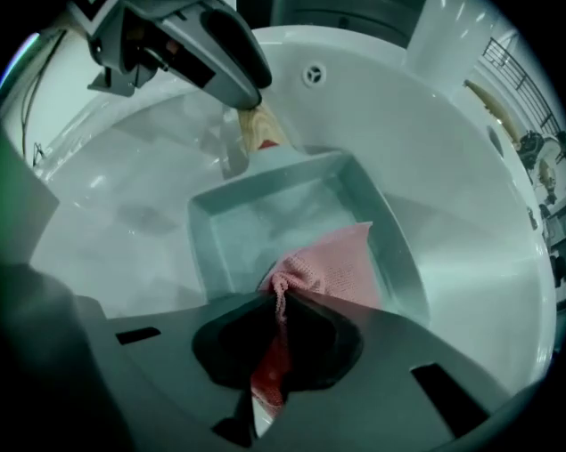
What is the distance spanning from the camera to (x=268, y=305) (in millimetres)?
89

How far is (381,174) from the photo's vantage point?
114mm

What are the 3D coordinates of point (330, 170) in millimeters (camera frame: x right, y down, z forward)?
(53, -62, 139)

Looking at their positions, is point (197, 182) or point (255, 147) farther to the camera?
point (197, 182)

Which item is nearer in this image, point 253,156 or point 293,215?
point 253,156

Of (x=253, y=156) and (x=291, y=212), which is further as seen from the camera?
(x=291, y=212)

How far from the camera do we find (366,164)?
0.393ft

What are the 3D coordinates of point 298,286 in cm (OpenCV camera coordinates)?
(1.3, 5.1, 10.9)

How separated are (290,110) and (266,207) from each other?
12.9 cm

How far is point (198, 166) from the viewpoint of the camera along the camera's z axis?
0.149m

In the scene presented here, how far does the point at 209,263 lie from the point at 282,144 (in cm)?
12.2

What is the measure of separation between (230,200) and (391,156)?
15.6 centimetres

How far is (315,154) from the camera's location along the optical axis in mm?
156

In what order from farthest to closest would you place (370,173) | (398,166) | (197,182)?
1. (197,182)
2. (370,173)
3. (398,166)

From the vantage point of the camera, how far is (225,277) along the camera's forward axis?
0.373 feet

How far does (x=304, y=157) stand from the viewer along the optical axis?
0.114 metres

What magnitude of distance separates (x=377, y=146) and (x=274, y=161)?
0.325ft

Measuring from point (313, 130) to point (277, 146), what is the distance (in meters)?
0.063

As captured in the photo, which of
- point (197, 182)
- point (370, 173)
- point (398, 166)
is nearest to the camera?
point (398, 166)

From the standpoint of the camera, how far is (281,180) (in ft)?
0.403

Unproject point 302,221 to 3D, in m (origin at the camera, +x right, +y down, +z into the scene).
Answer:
(0.020, -0.004, 0.136)

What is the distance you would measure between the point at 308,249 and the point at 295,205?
4.9cm

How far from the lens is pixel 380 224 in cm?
12.1
